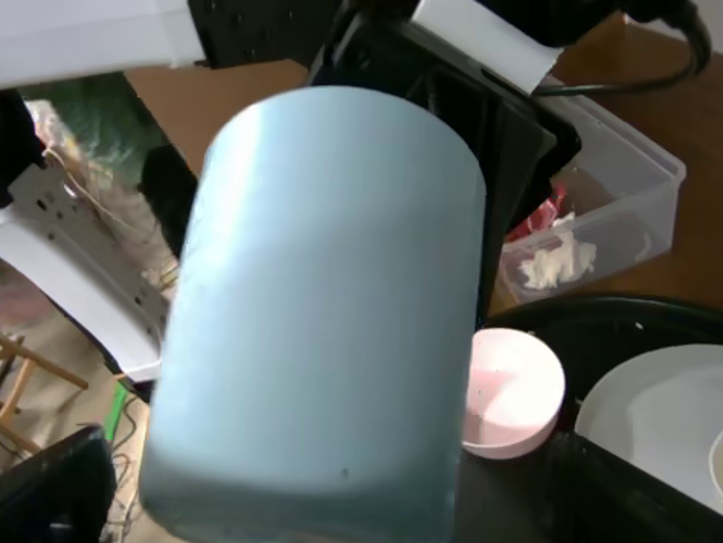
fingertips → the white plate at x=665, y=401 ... 41.3 cm
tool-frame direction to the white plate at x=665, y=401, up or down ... down
